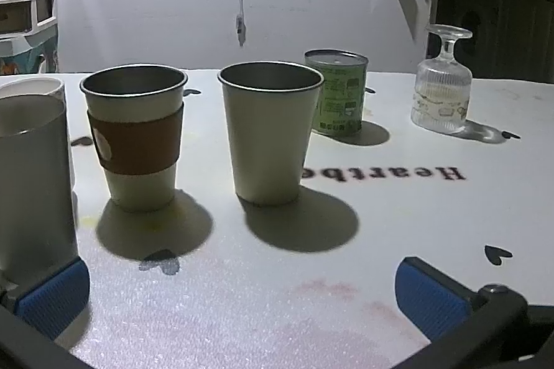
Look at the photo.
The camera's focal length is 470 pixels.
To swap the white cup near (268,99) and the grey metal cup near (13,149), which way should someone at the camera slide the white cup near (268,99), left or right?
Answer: left
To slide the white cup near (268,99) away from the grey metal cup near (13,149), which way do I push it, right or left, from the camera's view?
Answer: right
